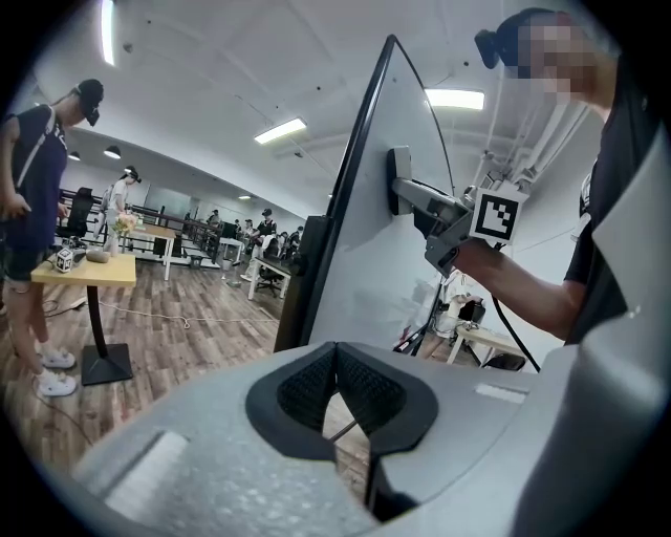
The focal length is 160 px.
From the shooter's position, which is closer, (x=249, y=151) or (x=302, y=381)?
(x=302, y=381)

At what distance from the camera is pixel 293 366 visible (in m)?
0.075

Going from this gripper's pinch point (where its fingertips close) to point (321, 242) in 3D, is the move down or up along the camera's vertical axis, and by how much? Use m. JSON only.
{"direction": "up", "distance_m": 0.081}

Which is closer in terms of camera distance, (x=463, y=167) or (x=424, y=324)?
(x=424, y=324)

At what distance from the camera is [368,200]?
0.234m

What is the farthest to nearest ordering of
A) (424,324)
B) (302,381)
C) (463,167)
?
(463,167) → (424,324) → (302,381)

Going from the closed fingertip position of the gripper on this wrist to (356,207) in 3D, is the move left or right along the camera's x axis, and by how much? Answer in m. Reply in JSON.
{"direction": "right", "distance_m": 0.022}

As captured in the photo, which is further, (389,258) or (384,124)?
(389,258)

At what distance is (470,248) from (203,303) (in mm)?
2854

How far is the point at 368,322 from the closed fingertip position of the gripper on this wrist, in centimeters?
24.7

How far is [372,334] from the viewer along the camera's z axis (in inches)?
14.72

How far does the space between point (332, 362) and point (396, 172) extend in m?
0.262

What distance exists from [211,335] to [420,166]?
2214 millimetres

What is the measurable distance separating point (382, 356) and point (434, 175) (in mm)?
663

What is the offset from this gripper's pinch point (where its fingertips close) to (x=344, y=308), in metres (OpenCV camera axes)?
(0.006, 0.016, 0.147)

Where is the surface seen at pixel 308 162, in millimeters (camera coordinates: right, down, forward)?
(-695, -2685, 3573)

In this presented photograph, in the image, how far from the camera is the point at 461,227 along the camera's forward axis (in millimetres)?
181

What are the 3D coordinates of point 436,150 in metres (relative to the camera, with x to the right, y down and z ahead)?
(0.392, -0.456, 0.472)

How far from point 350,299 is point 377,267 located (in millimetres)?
89

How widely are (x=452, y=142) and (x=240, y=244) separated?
5.176 metres

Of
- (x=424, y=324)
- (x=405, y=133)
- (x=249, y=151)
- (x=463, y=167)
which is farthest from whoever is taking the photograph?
(x=249, y=151)

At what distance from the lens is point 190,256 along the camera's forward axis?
2.987 m

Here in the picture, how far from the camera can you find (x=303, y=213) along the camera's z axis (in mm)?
4708

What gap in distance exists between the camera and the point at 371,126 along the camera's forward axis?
0.198 metres

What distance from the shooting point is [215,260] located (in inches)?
144.28

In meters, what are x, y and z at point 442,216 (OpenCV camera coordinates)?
(0.151, -0.072, 0.194)

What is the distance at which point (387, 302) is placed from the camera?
38.9 centimetres
